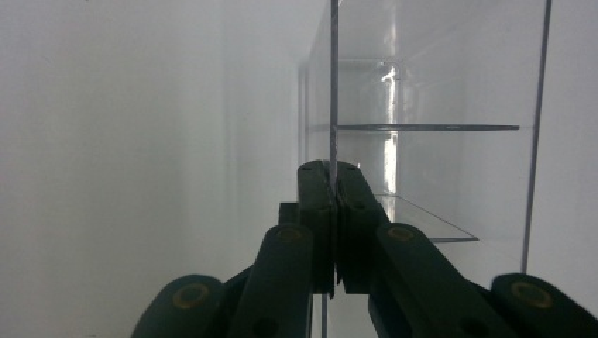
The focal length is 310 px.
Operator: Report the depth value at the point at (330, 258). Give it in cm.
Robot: about 8.1 cm
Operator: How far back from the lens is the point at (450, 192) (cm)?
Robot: about 20.3 cm
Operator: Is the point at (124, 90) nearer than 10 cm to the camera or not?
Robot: no
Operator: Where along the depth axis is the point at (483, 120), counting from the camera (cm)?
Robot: about 19.9 cm
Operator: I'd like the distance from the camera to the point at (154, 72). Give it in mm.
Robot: about 178 mm
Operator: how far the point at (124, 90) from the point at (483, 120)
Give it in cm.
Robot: about 22.3 cm
